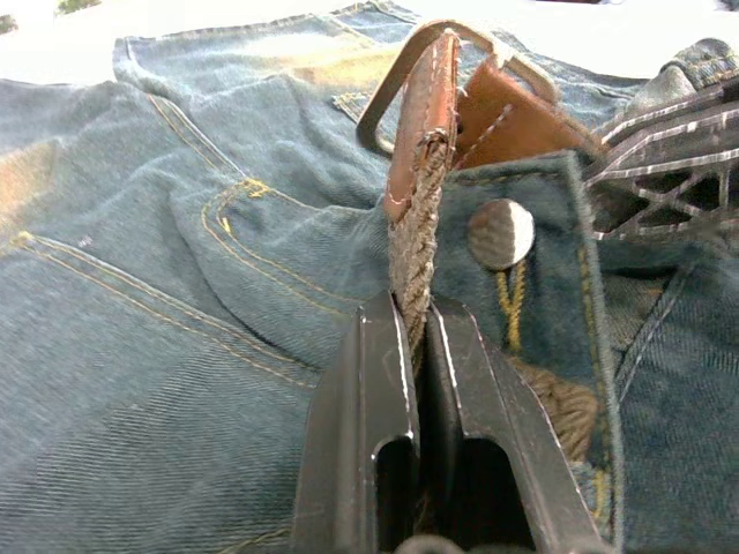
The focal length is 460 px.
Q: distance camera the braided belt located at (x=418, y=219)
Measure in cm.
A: The camera is 8.2 centimeters from the braided belt located at (x=418, y=219).
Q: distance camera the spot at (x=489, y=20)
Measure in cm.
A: The camera is 45.8 centimeters from the spot at (x=489, y=20).
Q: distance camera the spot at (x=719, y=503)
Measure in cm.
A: The camera is 10.8 centimeters from the spot at (x=719, y=503).
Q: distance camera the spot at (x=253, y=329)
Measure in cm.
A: The camera is 14.9 centimeters from the spot at (x=253, y=329).
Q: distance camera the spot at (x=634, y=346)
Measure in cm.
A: The camera is 13.5 centimeters from the spot at (x=634, y=346).
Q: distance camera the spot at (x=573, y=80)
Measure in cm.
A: The camera is 30.7 centimeters from the spot at (x=573, y=80).
